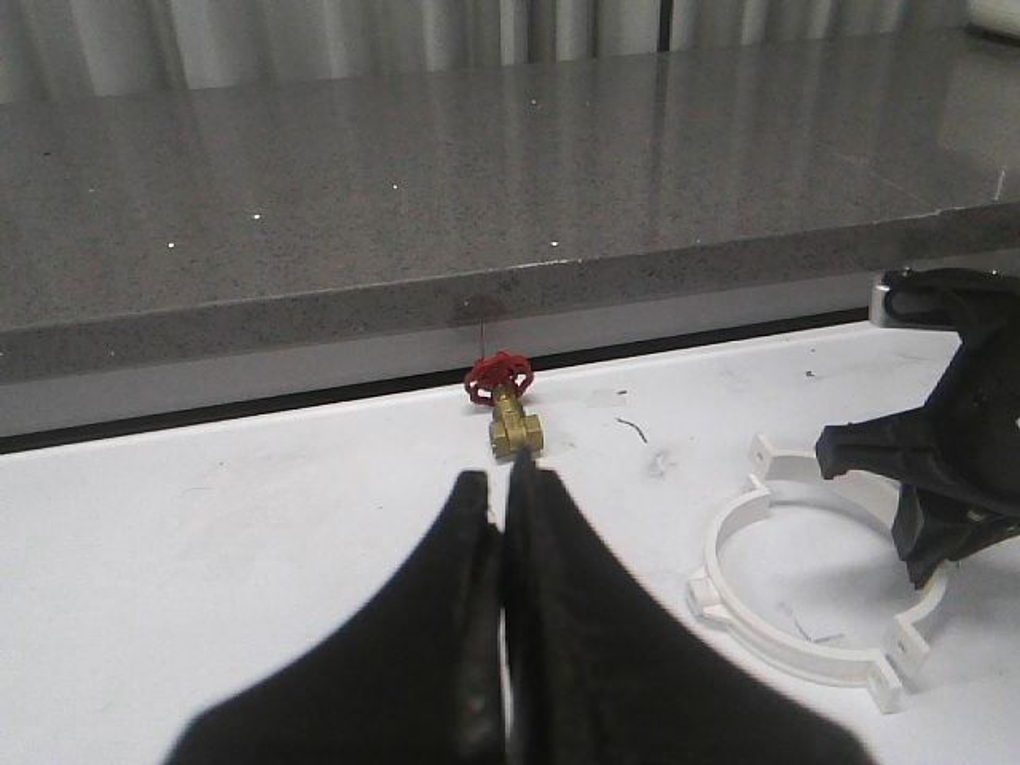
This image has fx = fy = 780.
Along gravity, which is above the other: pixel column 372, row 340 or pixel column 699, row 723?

It's pixel column 699, row 723.

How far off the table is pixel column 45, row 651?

It's 0.0 inches up.

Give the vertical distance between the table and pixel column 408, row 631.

It's 11.2 inches up.

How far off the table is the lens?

It's 13.6 inches up.

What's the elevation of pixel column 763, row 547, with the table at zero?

It's 0.0 inches up.

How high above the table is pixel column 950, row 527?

Its height is 2.8 inches.

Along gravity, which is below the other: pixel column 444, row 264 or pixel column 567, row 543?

It's pixel column 444, row 264.

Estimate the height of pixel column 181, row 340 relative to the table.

Its height is 2.8 inches.

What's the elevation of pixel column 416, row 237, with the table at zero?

Its height is 3.8 inches.

